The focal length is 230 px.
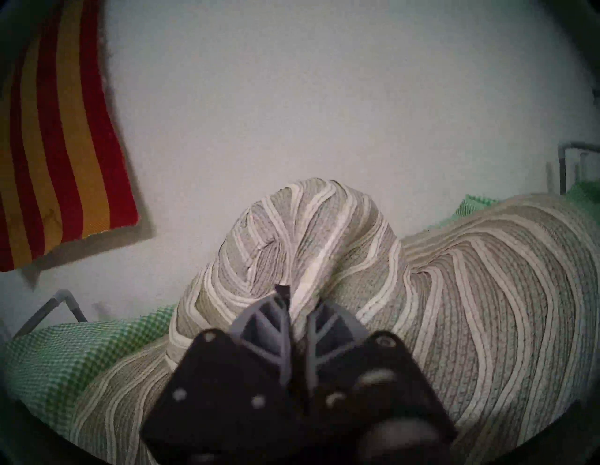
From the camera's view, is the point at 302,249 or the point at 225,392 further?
the point at 302,249

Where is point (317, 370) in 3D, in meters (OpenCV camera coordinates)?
(0.006, 0.044, 0.070)

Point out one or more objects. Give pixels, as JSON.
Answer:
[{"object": "hat", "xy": [471, 292]}]

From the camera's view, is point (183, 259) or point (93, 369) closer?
point (93, 369)

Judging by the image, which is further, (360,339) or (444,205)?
(444,205)

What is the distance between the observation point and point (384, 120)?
293 millimetres

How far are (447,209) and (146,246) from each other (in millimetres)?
448

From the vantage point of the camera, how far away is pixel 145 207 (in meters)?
0.292

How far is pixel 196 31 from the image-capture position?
0.241 metres

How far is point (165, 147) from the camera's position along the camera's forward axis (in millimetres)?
276

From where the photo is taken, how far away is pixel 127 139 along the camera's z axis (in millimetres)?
267

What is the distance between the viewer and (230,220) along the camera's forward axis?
308 mm

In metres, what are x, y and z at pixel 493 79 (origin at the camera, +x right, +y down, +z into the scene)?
(0.313, -0.243, 0.285)

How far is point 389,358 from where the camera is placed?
0.225 feet

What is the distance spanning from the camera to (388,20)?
0.844 feet

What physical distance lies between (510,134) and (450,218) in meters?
0.186

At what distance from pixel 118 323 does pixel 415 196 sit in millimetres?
408

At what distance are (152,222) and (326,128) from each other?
0.267 m
